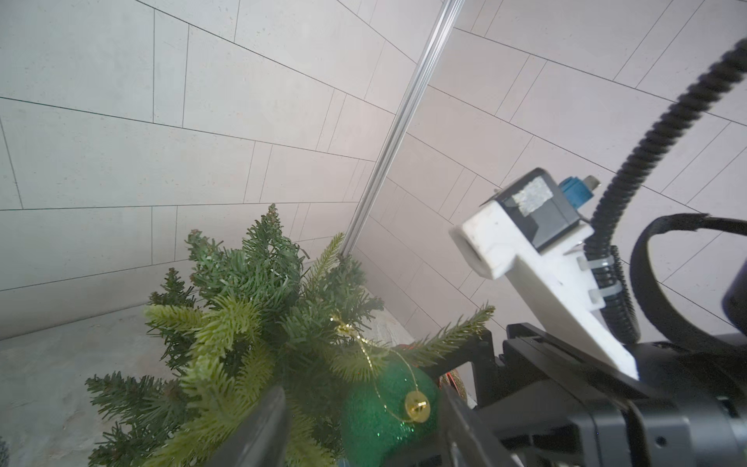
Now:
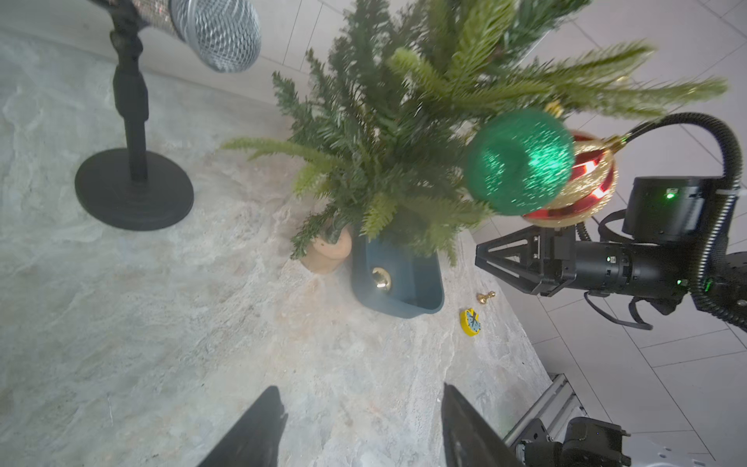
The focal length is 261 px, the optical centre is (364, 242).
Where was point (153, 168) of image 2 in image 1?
out of view
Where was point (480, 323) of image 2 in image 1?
hidden
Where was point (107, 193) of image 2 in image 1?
out of view
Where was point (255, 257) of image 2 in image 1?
out of view
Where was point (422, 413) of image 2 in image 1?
out of view
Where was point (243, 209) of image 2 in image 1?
out of view
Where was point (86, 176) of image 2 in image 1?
out of view
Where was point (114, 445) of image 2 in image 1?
out of view
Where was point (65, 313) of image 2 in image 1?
out of view
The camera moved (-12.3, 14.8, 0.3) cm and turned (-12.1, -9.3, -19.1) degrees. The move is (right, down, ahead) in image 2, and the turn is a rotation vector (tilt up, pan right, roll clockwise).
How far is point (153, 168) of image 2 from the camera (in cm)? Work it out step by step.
In image 1: out of view, so can't triangulate
Depth by eye ~ 34.1 cm
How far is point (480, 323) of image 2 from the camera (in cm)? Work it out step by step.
In image 1: hidden, so can't triangulate
Depth by eye ~ 58.0 cm
